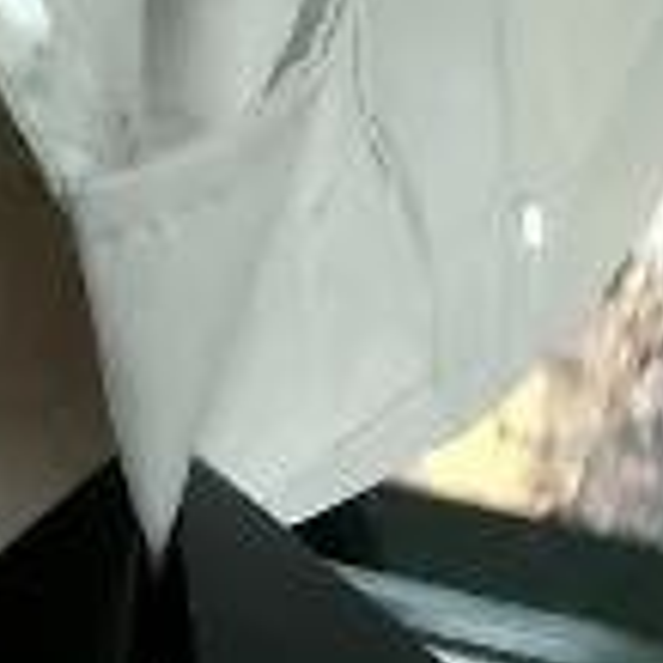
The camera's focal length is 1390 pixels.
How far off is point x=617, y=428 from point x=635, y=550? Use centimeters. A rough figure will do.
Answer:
Around 4 cm.
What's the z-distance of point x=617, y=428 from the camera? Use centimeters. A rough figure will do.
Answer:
About 51 cm.
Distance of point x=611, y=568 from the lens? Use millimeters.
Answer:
It's about 513 mm away.
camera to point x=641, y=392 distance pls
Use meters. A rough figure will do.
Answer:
Maybe 0.51 m.
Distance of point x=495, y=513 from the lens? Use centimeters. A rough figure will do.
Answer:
I'd say 51 cm.
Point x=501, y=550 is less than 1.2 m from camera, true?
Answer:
Yes
